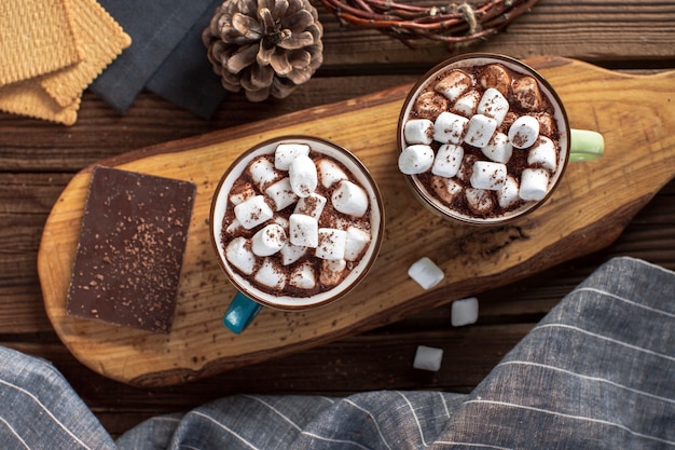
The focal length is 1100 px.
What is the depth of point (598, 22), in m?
0.627
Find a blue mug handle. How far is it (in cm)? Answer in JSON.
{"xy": [240, 313], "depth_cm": 55.8}
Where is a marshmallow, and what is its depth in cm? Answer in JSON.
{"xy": [303, 176], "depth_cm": 52.9}
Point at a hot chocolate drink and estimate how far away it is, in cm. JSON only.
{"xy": [483, 139], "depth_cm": 53.4}
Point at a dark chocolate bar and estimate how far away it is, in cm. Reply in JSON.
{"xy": [131, 248], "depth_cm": 59.6}
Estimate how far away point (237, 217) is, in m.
0.539
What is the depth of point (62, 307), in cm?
60.3
